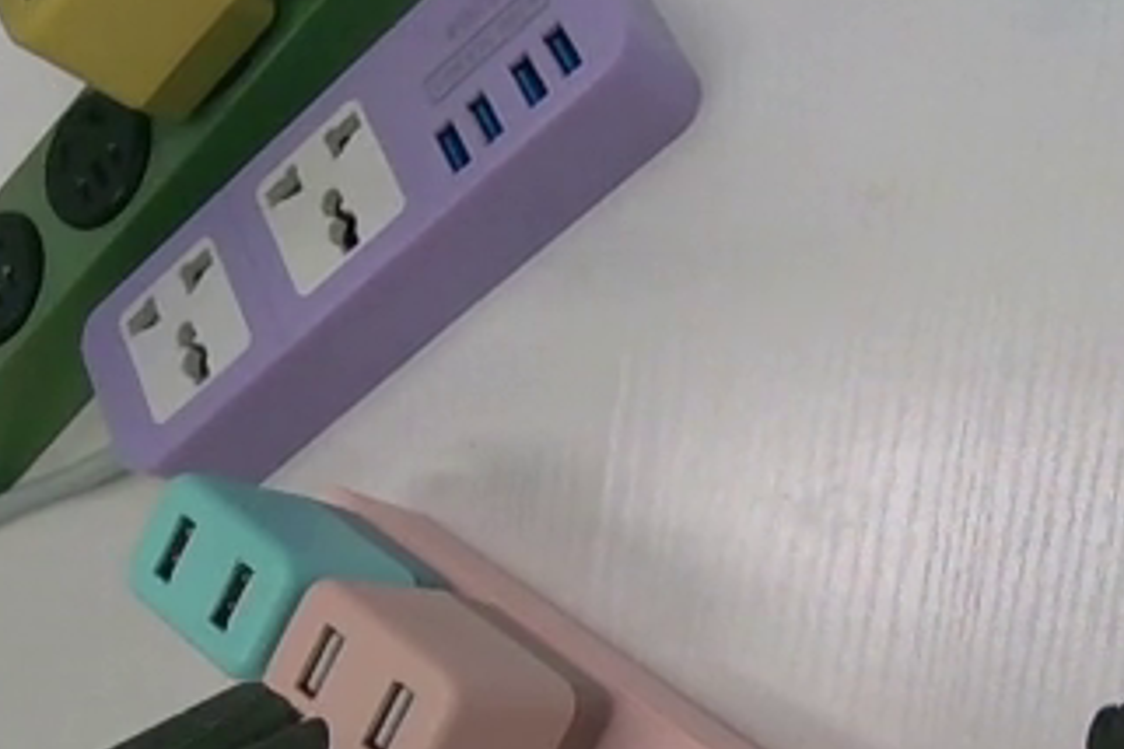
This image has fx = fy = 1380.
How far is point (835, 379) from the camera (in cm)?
27.2
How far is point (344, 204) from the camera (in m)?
0.30
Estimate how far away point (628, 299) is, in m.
0.30
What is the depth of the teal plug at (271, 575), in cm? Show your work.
Real size ≈ 3.5 cm
Opposite edges: (211, 659), (322, 506)
Size in pixels = √((322 − 211)² + (659 − 506)²) = 189 px
Distance = focal length × real size ÷ size in pixels = 1380 × 3.5 ÷ 189 = 25.6 cm
